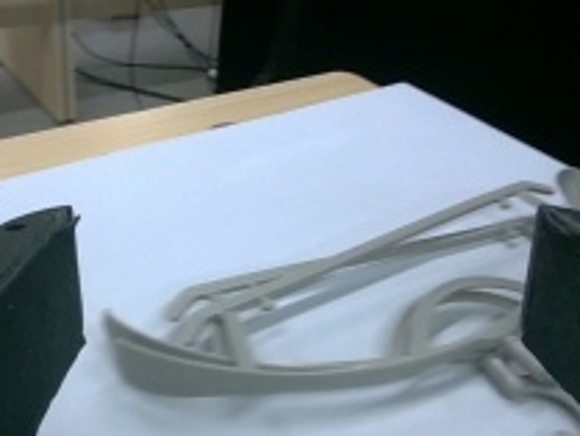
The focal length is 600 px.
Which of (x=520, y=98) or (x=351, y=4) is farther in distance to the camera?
(x=351, y=4)

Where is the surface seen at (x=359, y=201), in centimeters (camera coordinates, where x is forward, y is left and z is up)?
(50.8, -5.7, 1.4)

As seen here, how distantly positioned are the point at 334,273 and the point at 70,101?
160.3 centimetres

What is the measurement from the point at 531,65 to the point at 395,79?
0.34m

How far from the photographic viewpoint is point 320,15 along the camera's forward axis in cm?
152.4

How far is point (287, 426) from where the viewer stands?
32.2 cm

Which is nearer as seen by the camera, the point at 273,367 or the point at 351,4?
the point at 273,367

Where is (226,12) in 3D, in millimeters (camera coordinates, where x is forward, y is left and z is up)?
(1562, 169, 542)

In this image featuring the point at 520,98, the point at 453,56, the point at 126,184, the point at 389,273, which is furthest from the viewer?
the point at 453,56

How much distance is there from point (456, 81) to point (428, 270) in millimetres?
912

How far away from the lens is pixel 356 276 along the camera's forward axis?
431 millimetres

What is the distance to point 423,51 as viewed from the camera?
1316 mm

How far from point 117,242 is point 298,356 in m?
0.15

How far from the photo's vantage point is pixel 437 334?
396mm

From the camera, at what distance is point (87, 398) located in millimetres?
315

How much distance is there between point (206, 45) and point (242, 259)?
176.3cm

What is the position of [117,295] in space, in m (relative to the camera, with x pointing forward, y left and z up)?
(0.378, 0.110, -0.049)

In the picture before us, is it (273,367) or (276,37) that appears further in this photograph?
(276,37)

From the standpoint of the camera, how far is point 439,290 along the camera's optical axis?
15.51 inches

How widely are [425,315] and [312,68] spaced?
4.292 ft

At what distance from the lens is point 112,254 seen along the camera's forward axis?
40.8 centimetres

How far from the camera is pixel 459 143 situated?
0.63 meters

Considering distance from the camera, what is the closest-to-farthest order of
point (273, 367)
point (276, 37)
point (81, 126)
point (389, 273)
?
point (273, 367), point (389, 273), point (81, 126), point (276, 37)
